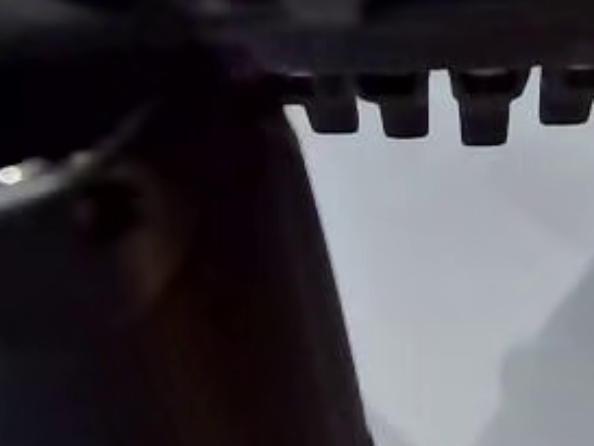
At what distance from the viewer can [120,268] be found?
50 mm

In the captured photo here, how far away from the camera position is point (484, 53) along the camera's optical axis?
58 millimetres

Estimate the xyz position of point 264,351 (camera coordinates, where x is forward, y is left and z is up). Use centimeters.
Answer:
(6.1, 0.3, -1.1)

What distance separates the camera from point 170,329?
5.3cm

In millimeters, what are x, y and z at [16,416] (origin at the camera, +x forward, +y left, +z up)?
(53, 20, -14)

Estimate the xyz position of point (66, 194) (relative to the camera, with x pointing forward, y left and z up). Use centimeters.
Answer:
(4.8, 1.6, 0.2)

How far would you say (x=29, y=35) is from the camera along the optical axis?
0.057 meters

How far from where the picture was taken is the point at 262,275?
0.059m

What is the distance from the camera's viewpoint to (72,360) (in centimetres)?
5.1

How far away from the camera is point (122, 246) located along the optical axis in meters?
0.050

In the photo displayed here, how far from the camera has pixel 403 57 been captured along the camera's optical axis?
0.190ft

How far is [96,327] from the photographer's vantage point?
0.051 m
